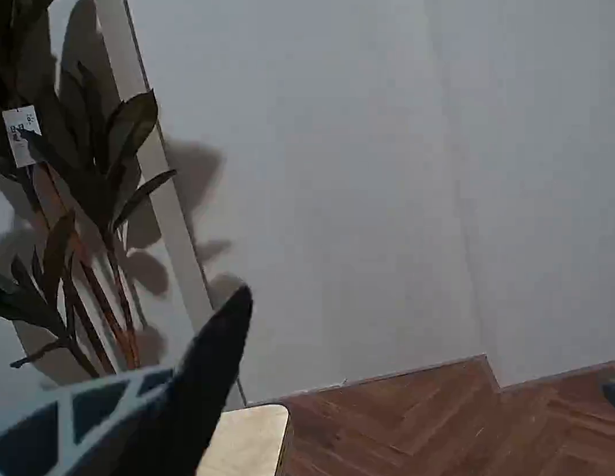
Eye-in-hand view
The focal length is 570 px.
depth at point column 484, row 185	1.40 meters.
range to point column 273, row 123	1.60 meters.
point column 484, row 185 ↔ point column 342, row 120 distance	0.45 meters.
point column 331, row 362 to point column 86, row 289 dist	0.75 meters.
